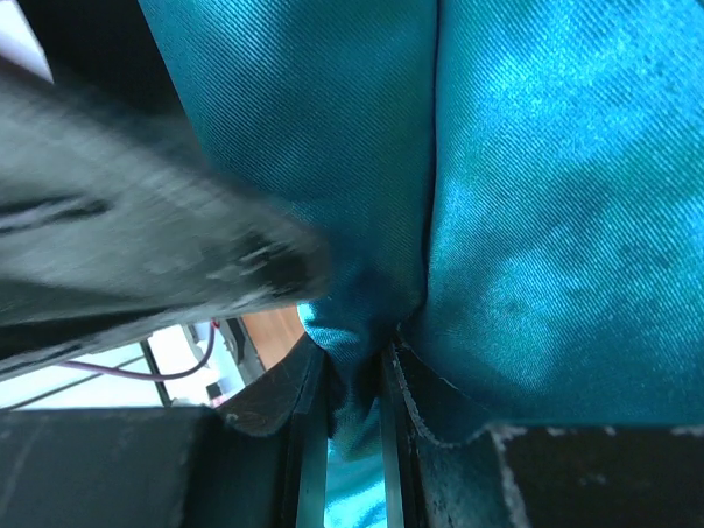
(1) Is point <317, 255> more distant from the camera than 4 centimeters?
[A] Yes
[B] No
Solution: [A]
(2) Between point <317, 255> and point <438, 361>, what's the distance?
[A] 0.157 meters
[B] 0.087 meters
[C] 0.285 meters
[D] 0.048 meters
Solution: [D]
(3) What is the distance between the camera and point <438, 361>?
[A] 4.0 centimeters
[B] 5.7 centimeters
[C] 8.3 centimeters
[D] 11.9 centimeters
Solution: [D]
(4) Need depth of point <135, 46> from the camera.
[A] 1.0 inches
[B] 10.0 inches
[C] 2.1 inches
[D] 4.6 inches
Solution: [D]
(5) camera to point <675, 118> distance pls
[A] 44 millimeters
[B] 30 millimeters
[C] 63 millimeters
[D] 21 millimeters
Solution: [C]
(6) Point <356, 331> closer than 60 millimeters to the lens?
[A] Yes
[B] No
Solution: [B]
